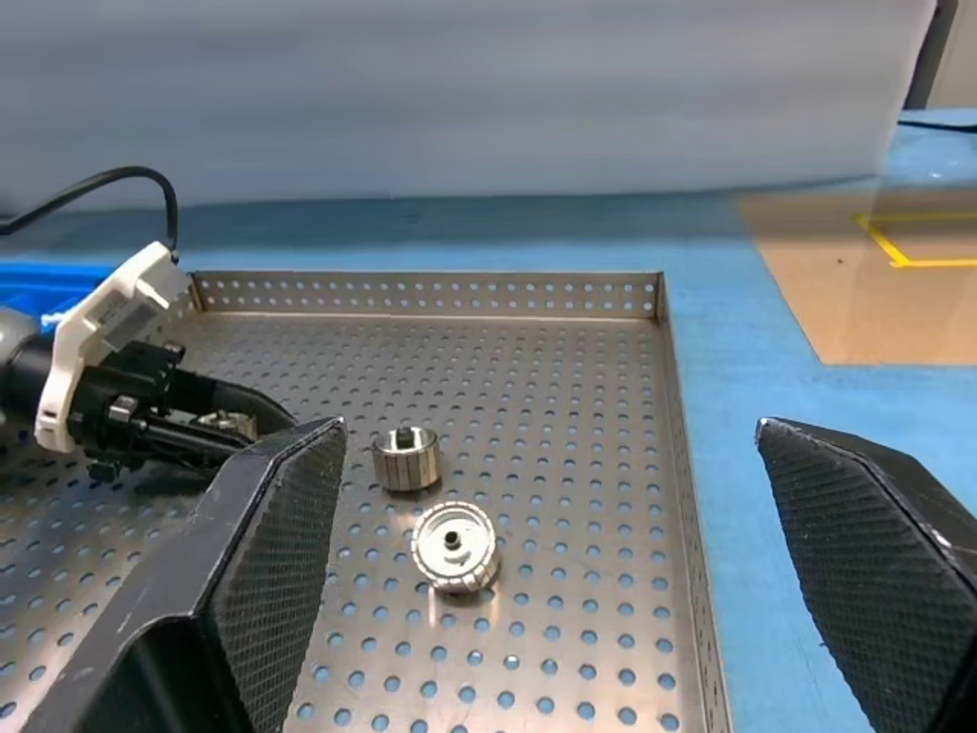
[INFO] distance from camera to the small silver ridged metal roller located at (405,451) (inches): 11.8
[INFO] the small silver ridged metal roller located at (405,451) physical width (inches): 1.3
